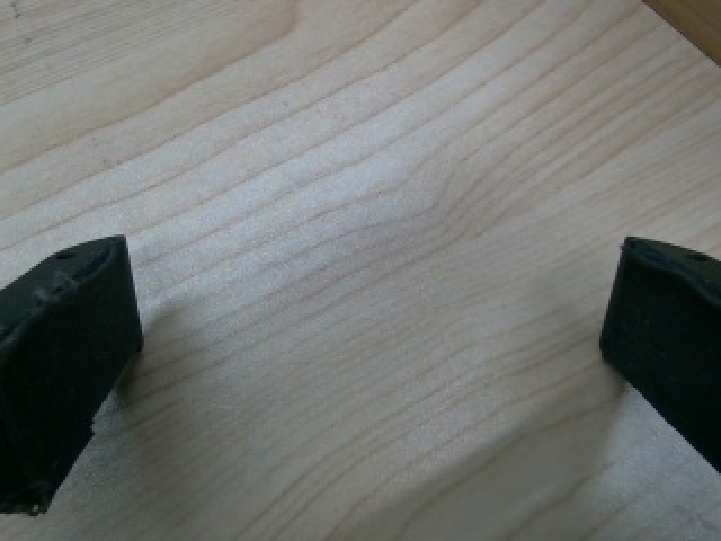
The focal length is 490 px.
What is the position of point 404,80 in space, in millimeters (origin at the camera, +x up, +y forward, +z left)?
(47, 120, -11)

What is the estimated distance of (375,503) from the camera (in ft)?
0.277

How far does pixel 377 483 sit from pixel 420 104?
3.31 inches

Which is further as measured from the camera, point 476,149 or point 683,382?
point 476,149

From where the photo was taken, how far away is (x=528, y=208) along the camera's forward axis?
0.108 metres

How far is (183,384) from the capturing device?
0.295 feet

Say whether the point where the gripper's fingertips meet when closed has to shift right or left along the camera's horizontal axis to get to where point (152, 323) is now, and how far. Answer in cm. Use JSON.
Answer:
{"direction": "left", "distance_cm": 4.5}

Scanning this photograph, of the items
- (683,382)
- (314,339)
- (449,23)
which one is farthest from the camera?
(449,23)

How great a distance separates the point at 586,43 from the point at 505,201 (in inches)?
2.14

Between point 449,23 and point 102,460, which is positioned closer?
point 102,460

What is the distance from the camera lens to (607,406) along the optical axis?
0.305 feet

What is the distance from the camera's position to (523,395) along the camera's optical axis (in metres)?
0.093

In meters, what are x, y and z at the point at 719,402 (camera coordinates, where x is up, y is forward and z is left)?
(-0.018, 0.068, -0.048)

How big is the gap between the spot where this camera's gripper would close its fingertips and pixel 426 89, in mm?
48

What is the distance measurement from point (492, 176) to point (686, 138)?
0.048 metres

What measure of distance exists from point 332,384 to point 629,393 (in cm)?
5.6

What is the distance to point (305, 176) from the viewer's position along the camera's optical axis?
108mm

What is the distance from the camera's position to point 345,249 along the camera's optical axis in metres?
0.102

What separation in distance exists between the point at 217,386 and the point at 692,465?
0.286 ft

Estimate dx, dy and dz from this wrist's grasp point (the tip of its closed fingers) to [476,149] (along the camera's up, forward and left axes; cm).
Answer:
(3.0, 0.2, -2.2)

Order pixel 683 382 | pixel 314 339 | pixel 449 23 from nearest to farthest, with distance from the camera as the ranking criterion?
pixel 683 382
pixel 314 339
pixel 449 23

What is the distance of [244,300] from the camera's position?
0.097 m

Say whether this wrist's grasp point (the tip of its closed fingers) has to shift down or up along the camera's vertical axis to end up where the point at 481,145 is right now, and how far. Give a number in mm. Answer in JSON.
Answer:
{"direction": "up", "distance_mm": 31}

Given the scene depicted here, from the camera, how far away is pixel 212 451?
86 mm

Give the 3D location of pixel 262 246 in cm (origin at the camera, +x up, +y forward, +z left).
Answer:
(0.5, 10.2, 2.1)

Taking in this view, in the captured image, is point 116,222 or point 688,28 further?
point 688,28
